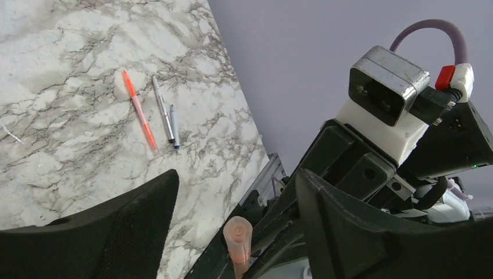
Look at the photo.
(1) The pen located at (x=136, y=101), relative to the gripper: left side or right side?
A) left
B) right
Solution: A)
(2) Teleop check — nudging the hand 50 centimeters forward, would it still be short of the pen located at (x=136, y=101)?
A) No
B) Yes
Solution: A)
